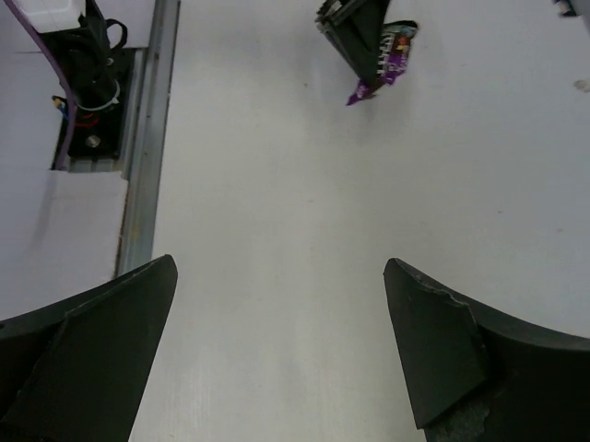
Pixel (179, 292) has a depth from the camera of 43.3cm.
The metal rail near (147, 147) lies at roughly 51.2cm from the camera.
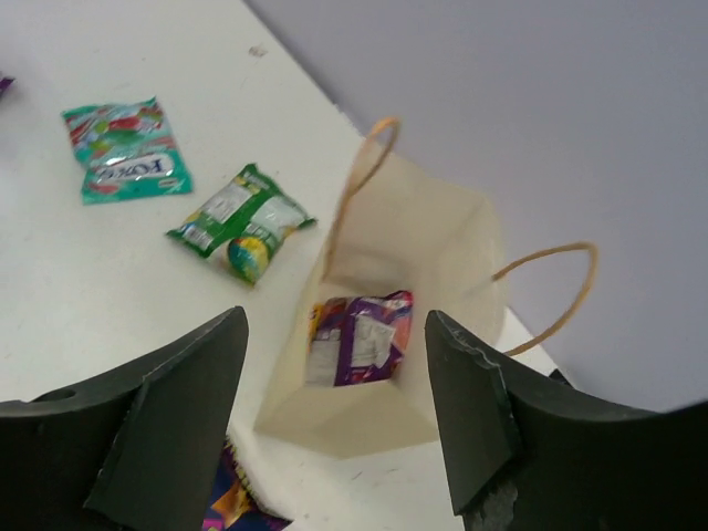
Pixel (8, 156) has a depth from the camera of 56.3cm.
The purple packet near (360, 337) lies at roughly 46.2cm from the camera.
